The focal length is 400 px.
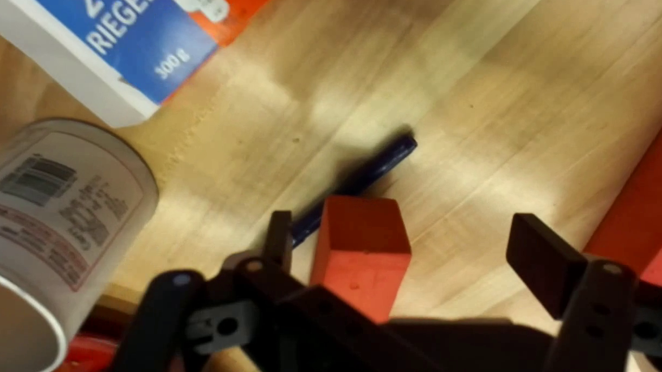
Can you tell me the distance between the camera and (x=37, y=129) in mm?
179

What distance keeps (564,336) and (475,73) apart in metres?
0.12

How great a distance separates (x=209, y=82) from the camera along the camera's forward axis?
0.591 feet

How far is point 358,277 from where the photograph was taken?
177 mm

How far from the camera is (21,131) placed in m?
0.18

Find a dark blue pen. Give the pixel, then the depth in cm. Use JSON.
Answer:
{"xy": [379, 163], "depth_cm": 19.2}

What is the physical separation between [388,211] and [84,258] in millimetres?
129

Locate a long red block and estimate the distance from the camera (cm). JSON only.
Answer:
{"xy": [365, 248], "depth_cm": 16.9}

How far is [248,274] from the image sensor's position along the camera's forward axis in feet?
0.36

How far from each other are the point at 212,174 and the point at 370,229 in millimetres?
90

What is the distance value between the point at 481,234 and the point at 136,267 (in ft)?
0.69

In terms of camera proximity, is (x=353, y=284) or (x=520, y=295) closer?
(x=353, y=284)

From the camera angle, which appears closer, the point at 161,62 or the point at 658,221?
the point at 161,62

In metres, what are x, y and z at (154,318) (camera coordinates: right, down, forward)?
(-0.041, 0.030, 0.091)

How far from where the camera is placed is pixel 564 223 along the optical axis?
220 mm

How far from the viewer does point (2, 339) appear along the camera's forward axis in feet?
0.53

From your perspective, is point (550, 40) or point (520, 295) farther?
point (520, 295)

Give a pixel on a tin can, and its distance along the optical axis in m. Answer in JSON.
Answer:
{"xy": [61, 220], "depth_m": 0.151}

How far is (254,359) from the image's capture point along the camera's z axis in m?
0.11

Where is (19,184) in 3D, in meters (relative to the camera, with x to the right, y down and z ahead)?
(-0.117, -0.001, 0.149)

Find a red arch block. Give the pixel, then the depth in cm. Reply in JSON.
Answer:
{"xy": [650, 214], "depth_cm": 18.6}
